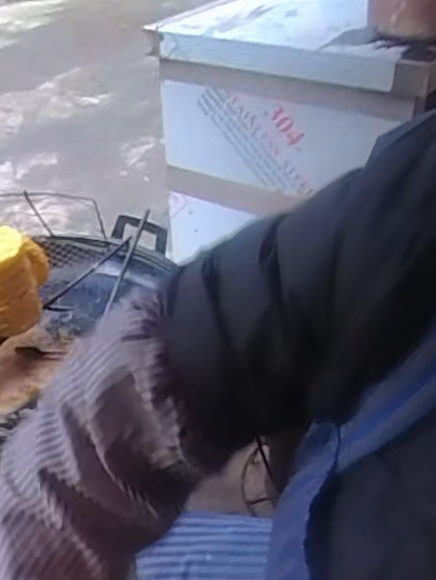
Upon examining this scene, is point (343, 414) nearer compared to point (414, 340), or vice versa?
point (414, 340)

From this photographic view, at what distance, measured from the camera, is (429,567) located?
21.3cm

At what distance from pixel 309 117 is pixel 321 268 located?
120.6 centimetres

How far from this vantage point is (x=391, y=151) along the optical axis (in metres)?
0.274

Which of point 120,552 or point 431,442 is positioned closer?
point 431,442

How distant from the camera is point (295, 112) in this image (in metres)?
1.451

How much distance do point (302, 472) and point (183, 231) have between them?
1.448 meters

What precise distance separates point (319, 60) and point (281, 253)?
1177 millimetres

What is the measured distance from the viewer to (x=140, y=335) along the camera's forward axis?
357 mm

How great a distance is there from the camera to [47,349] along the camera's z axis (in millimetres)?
1013

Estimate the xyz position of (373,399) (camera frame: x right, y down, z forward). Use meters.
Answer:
(0.067, 0.048, 0.280)

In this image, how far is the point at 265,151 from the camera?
5.051ft

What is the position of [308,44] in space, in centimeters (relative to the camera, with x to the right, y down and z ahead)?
(18.7, -50.4, 144.7)

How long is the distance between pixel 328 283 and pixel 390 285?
33mm

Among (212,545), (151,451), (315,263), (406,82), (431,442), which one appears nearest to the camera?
(431,442)

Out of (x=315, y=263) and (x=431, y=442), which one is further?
(x=315, y=263)

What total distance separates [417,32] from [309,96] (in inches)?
8.89

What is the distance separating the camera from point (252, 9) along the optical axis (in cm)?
169.3

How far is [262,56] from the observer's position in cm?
144.6

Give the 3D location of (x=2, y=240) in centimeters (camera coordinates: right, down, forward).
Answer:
(-30.9, -6.9, 94.9)

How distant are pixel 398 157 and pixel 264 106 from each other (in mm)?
1269

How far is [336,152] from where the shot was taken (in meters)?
1.420

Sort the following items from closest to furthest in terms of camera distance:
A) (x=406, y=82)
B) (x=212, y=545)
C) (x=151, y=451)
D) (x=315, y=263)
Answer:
(x=315, y=263) < (x=151, y=451) < (x=212, y=545) < (x=406, y=82)
